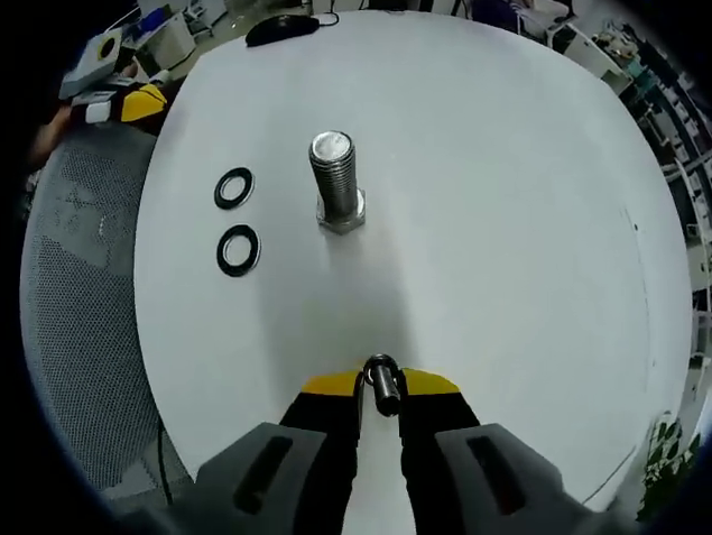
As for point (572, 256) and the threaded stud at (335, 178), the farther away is point (572, 256).
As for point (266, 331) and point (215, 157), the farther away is point (215, 157).
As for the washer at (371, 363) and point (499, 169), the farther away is point (499, 169).
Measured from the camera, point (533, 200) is 6.0 inches away.
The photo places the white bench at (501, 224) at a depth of 5.8 inches.
